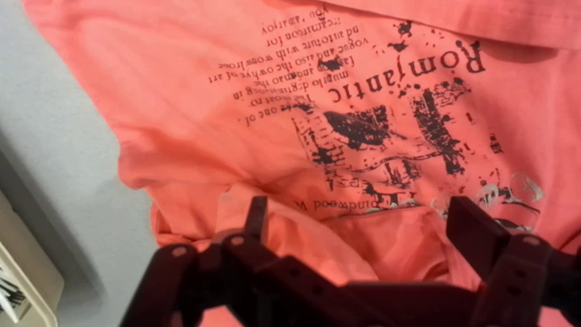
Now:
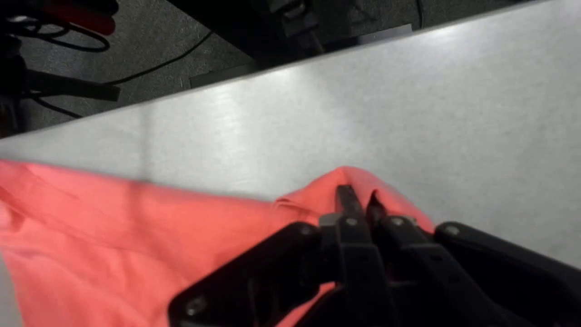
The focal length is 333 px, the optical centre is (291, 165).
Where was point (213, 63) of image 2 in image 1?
out of view
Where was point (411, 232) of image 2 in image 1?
on the gripper
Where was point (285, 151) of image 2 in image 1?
out of view
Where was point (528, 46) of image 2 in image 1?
out of view
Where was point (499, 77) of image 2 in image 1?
out of view
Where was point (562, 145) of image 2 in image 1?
out of view
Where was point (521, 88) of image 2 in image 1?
out of view
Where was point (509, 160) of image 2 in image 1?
out of view
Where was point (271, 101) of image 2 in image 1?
out of view
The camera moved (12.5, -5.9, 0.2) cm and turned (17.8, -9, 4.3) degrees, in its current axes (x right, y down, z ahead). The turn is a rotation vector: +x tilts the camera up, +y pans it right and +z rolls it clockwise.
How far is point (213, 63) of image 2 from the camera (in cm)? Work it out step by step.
In image 1: out of view, so can't triangulate
Depth ≈ 107.4 cm
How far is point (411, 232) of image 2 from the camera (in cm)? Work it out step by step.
In image 1: it moves with the camera, so can't triangulate
Depth ≈ 12.0 cm
